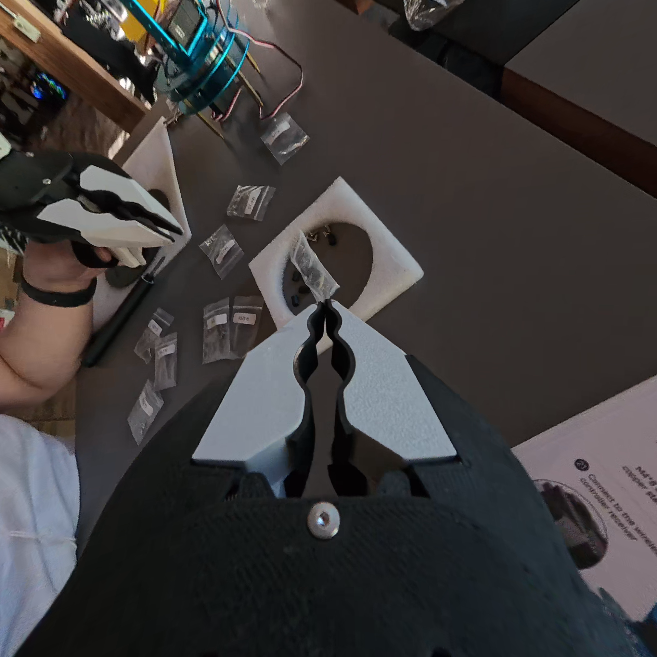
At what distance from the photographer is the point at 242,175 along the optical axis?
0.329 m

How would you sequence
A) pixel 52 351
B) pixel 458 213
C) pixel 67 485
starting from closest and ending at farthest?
1. pixel 458 213
2. pixel 67 485
3. pixel 52 351

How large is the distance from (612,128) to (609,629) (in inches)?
9.35

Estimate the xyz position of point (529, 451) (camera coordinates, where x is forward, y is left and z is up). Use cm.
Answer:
(14.2, -10.4, -6.4)

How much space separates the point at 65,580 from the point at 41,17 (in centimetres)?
386.4

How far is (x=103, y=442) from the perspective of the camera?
0.331m

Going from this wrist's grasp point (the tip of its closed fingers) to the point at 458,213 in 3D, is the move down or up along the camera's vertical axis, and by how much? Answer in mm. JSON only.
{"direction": "up", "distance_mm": 67}

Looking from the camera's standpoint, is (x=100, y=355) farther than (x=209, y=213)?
Yes

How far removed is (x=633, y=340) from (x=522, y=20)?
0.243 m

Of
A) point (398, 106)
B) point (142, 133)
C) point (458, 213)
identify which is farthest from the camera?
point (142, 133)

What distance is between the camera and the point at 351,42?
0.954ft

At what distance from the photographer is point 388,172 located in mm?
229

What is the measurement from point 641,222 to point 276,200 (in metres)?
0.273

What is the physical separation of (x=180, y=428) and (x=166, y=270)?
0.350m

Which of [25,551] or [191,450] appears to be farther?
[25,551]

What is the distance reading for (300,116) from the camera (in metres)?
0.302

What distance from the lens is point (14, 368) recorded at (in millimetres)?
361

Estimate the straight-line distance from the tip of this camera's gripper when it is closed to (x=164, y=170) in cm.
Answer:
43.3

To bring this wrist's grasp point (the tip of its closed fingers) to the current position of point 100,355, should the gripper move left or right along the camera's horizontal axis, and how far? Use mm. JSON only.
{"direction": "left", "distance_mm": 312}

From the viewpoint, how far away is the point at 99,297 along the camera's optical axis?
43.0 centimetres

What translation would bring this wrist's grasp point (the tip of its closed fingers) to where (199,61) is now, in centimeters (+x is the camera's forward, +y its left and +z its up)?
(12.9, 13.0, 26.1)

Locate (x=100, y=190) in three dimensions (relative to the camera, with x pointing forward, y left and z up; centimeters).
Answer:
(22.6, 18.7, 11.3)

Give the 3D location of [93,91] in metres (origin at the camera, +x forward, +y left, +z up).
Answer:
(2.531, 2.160, 2.176)

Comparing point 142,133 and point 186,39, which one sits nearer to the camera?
point 186,39

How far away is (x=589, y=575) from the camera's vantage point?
0.119 meters

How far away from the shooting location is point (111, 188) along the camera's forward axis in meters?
0.226

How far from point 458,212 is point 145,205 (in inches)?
9.42
